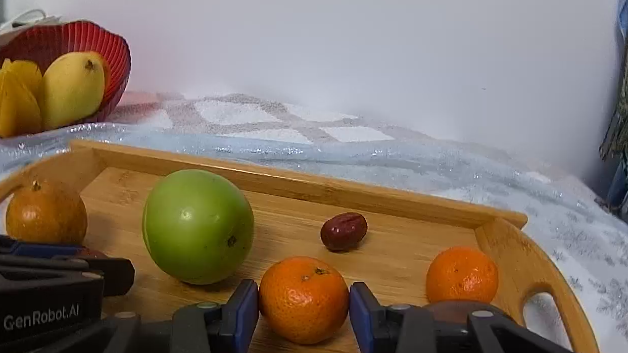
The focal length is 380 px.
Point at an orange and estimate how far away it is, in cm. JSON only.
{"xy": [301, 293], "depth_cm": 13.5}
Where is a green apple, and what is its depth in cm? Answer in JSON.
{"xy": [197, 218], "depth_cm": 16.8}
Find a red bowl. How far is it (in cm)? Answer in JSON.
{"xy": [40, 45], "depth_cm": 39.3}
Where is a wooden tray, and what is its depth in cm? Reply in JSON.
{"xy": [411, 227], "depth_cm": 26.1}
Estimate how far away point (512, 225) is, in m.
0.240
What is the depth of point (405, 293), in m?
0.207
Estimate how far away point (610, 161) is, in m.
0.510
